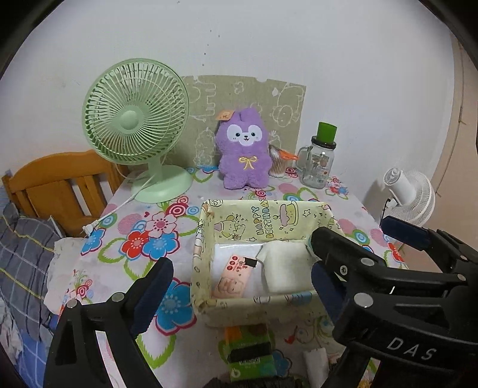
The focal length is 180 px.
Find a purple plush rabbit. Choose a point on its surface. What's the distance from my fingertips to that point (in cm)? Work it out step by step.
Where the fingertips would meet: pixel (240, 256), depth: about 13.1 cm
Purple plush rabbit: pixel (241, 138), depth: about 43.0 cm
Ahead = object depth - fingertip depth = 43.0 - 13.1 = 29.9 cm
Right of the fingertips: about 0.2 cm
Down from the fingertips: about -21.0 cm
Distance = sqrt(ahead^2 + right^2 + down^2) = sqrt(29.9^2 + 0.2^2 + (-21.0)^2) = 36.5 cm
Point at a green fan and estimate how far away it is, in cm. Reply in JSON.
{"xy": [136, 105], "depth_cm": 23.6}
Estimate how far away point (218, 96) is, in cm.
43.8
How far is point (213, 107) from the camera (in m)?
0.458
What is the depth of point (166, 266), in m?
0.103
